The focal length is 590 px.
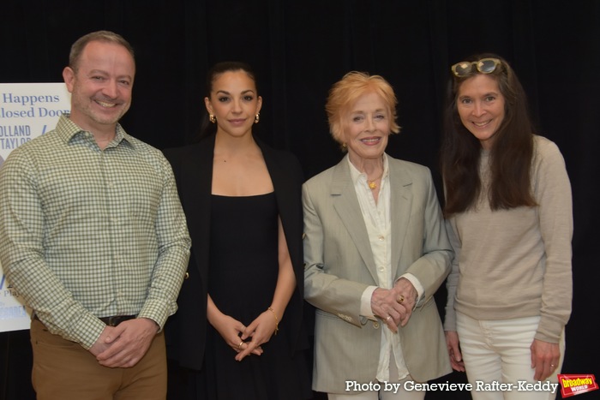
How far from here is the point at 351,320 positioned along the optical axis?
229 centimetres

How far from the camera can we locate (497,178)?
2.24 meters

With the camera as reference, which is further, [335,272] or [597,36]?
[597,36]

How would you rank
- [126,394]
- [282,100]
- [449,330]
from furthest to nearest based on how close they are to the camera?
[282,100] → [449,330] → [126,394]

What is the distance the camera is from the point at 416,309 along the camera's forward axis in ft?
7.80

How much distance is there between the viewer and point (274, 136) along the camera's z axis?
330 centimetres

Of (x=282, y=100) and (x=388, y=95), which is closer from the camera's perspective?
(x=388, y=95)

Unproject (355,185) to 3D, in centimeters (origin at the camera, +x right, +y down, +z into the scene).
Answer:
(23, -6, 245)

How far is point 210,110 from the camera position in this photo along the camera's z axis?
2.59 metres

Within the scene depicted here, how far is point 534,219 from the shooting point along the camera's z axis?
220 cm

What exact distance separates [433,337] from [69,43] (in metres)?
2.35

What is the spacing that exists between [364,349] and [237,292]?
0.56m

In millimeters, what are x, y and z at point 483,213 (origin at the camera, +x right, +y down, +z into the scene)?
(713, 53, 2273)

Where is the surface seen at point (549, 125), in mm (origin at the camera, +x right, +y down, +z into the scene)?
(1525, -455, 3578)

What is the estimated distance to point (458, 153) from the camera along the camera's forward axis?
2.42 metres

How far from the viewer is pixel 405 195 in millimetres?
2412

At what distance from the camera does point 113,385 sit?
203cm

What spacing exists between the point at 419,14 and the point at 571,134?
1.18 meters

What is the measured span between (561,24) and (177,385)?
10.1 feet

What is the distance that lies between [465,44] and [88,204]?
249cm

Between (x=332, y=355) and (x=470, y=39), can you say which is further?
(x=470, y=39)

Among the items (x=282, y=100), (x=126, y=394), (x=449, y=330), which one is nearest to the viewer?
(x=126, y=394)

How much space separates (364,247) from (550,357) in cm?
78
